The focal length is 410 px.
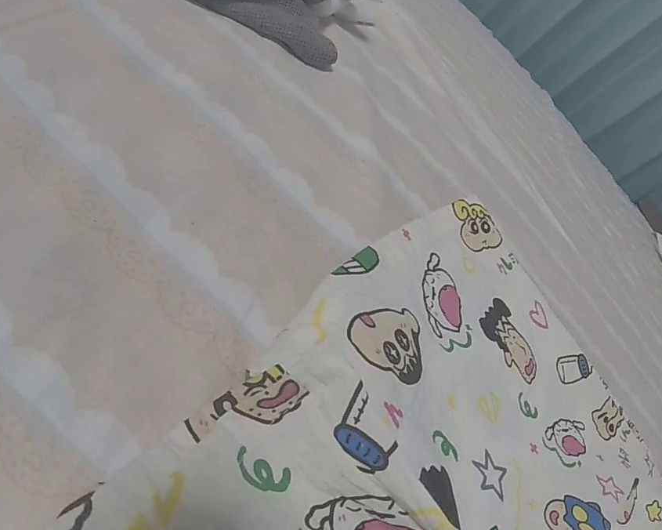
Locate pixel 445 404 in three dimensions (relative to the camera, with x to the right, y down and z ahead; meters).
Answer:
(0.057, 0.070, 0.192)

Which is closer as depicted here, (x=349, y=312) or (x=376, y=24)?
(x=349, y=312)

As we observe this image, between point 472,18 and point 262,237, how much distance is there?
1081 millimetres

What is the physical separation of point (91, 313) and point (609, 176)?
1.289 meters

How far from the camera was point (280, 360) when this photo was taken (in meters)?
0.150

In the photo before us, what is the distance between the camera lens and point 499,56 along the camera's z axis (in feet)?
2.889

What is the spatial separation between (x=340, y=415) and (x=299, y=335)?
0.036 m

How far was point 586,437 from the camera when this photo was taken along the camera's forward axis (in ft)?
0.828

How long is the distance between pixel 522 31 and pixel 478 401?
1411 millimetres

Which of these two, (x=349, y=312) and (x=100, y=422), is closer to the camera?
(x=100, y=422)

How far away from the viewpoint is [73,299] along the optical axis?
0.451ft

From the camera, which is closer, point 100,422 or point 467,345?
point 100,422

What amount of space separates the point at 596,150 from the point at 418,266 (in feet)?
4.798

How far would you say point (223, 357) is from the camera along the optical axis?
0.507ft

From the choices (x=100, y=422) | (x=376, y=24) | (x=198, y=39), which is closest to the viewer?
(x=100, y=422)

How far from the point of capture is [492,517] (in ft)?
0.540

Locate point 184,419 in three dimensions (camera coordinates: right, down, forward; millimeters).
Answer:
(-52, 50, 133)

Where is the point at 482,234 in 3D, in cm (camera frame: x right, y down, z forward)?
(11.2, -2.6, 29.7)

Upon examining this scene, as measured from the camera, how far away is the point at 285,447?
135mm

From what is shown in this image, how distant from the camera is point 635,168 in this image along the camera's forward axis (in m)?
1.275

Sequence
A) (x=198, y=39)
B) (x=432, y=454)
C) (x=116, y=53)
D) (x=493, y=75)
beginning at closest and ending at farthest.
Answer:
(x=432, y=454) → (x=116, y=53) → (x=198, y=39) → (x=493, y=75)

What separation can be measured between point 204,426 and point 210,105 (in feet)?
0.590

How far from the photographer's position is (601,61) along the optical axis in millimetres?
1132
